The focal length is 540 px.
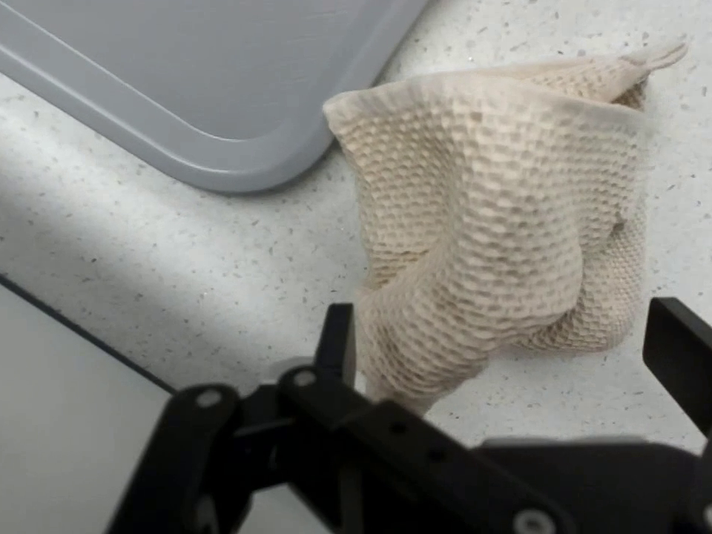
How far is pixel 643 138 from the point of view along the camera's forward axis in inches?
8.07

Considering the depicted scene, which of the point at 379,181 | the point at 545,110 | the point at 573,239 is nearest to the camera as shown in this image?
the point at 545,110

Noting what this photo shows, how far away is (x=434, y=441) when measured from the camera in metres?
0.085

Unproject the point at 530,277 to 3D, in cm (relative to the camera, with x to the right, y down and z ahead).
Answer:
(5.5, 0.3, 16.6)

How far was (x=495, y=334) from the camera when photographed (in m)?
0.172

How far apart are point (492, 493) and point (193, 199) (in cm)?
23.8

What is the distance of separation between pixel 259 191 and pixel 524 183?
154 millimetres

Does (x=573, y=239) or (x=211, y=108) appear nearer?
(x=573, y=239)

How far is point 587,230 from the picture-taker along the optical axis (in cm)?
20.9

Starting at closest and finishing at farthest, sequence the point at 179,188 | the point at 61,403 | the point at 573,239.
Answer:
the point at 573,239
the point at 179,188
the point at 61,403

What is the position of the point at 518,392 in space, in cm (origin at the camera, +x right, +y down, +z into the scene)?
(9.8, 7.6, 32.1)

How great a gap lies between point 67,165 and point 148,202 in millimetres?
41

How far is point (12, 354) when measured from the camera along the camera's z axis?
300 millimetres

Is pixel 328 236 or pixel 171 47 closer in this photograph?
pixel 171 47

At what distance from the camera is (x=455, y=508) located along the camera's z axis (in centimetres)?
7.1

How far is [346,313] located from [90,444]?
8.54 inches

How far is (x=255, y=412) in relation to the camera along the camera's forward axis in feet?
0.366

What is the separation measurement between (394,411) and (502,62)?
182 mm

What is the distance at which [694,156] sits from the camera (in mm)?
235

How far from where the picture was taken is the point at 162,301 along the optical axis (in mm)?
314

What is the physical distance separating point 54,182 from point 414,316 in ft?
0.675

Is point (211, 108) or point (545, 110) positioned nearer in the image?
point (545, 110)

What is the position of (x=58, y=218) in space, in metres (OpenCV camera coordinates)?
(-0.153, -0.025, 0.293)
